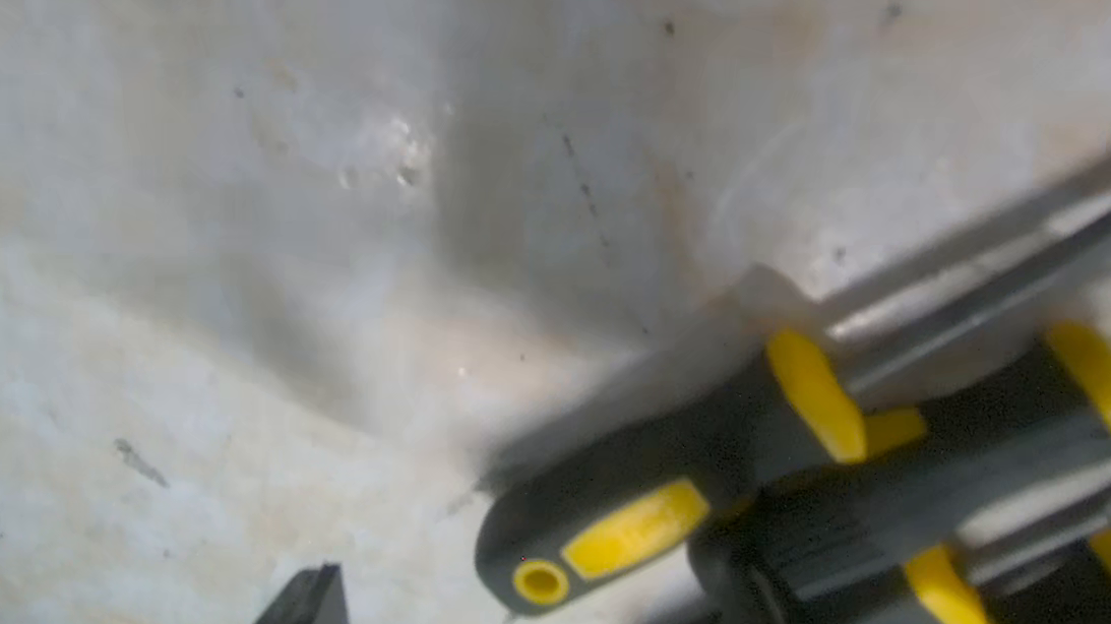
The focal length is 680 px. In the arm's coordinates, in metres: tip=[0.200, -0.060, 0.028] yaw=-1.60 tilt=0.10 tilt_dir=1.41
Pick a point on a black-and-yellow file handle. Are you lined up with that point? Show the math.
Black-and-yellow file handle: pixel (614, 506)
Where the gripper would land: (558, 532)
Gap right in the image ≈ 0.008 m
Gap up in the image ≈ 0.006 m
Image right, in the arm's axes = (cos(yaw), sin(yaw)) = (cos(-1.60), sin(-1.60)) = (-0.029, -1.000)
Image up, in the arm's axes = (-sin(yaw), cos(yaw)) = (1.000, -0.029)
Move = gap right × image right + gap up × image up = 0.008 × (-0.029, -1.000) + 0.006 × (1.000, -0.029) = (0.006, -0.008) m
New position = tip + move = (0.200, -0.060) + (0.006, -0.008) = (0.206, -0.068) m
Length of the move = √(0.006² + (-0.008)²) = 0.010 m
Lined up (within 0.02 m)? 0.010 < 0.02, so yes
